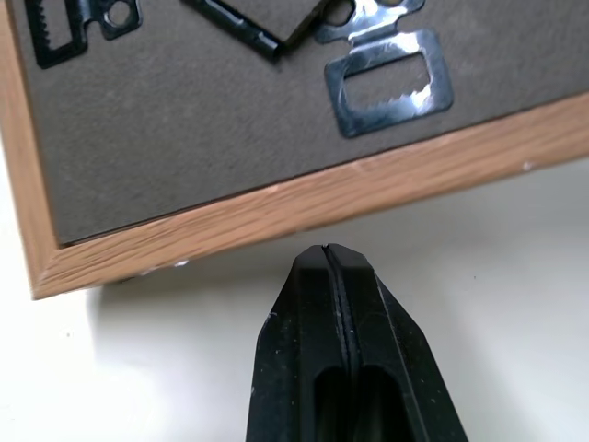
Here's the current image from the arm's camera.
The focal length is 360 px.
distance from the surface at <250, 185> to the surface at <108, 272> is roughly 4.4 cm
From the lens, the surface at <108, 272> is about 9.4 cm away.
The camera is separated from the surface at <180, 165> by 9.4 cm.
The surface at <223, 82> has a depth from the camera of 9.2 cm.
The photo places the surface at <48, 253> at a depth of 10.0 cm.
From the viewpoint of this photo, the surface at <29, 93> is 10.5 cm away.
